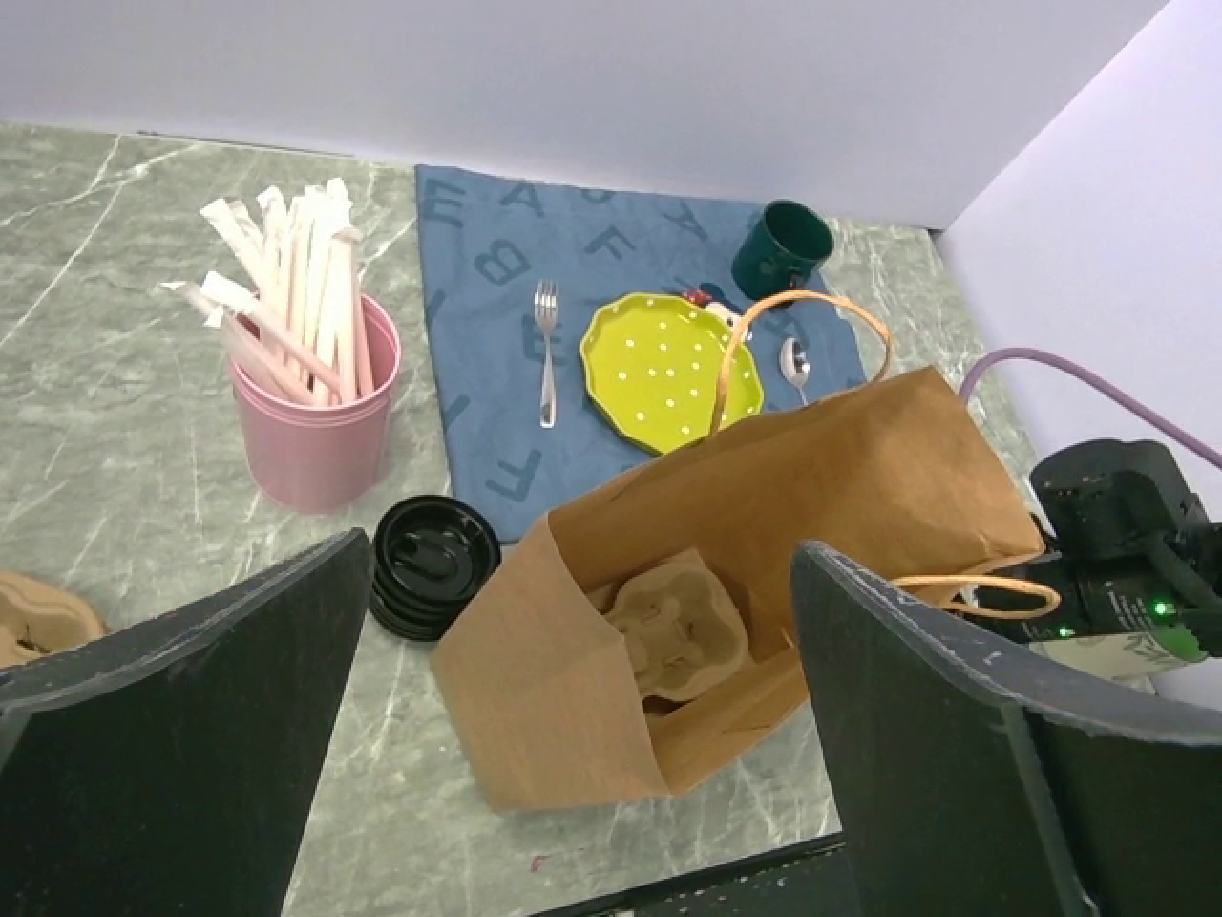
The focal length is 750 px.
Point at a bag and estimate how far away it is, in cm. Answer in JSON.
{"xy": [884, 472], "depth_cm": 46.7}
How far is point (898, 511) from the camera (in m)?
0.460
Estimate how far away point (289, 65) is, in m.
0.674
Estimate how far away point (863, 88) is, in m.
0.826
